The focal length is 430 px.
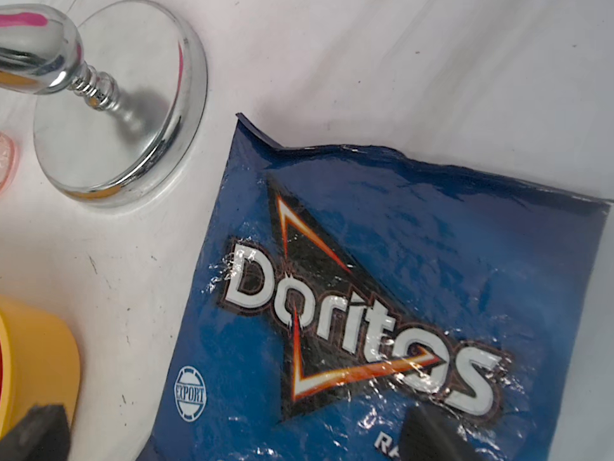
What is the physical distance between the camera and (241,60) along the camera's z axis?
0.900 ft

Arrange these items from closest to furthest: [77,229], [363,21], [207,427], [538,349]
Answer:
[538,349], [207,427], [363,21], [77,229]

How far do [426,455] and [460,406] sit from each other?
3.82 inches

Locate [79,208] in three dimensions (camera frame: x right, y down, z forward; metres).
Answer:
(-0.171, -0.015, 0.296)

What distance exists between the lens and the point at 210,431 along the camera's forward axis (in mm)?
212

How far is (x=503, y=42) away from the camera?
0.23m

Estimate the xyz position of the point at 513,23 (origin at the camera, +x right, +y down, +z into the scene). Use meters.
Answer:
(0.101, -0.098, 0.226)

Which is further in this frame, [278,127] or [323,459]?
[278,127]

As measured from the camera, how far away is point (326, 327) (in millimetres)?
204

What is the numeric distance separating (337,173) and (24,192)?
0.27 m

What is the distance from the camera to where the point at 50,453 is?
8.5 centimetres

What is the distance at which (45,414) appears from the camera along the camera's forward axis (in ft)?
0.28

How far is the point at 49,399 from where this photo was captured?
9.06 inches

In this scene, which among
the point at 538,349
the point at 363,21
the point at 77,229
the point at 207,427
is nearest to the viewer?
the point at 538,349

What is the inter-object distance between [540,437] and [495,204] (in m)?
0.08

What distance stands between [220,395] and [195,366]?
0.02 meters

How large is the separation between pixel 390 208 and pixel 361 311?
0.04 metres

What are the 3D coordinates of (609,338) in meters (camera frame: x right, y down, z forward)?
(0.115, 0.038, 0.194)

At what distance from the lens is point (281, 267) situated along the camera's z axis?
21.3 cm

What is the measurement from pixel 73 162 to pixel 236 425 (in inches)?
7.65

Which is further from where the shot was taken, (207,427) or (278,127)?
(278,127)

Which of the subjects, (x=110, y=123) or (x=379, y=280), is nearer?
(x=379, y=280)

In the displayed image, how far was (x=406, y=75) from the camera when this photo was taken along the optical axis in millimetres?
238
